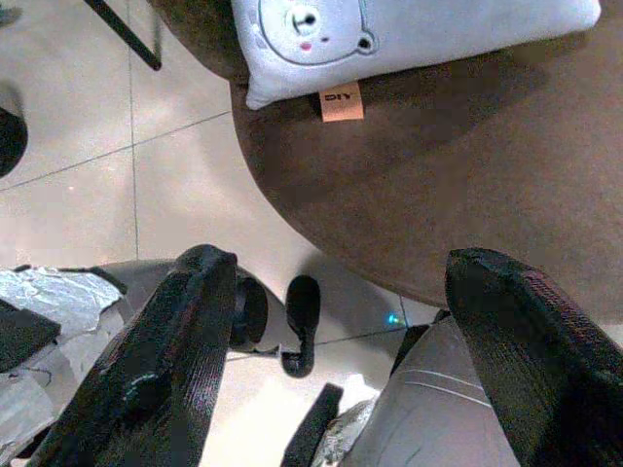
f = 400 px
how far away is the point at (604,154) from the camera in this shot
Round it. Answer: Estimated at 0.28 m.
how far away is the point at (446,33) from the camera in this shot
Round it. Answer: Estimated at 0.26 m.
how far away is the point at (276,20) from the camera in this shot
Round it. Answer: Estimated at 0.27 m.
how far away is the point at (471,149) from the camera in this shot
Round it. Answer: Estimated at 0.31 m.
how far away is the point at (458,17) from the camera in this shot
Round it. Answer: Estimated at 0.26 m.
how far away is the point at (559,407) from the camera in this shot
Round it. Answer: Estimated at 0.06 m.
